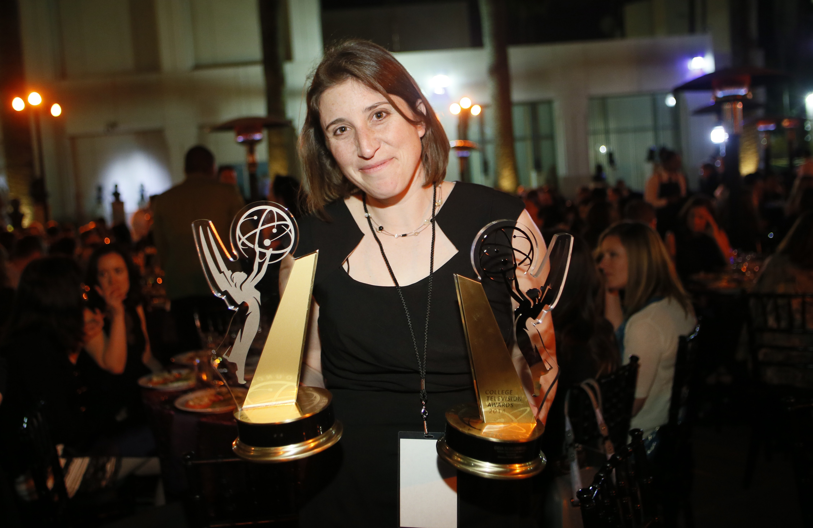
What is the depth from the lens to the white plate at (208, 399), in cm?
231.8
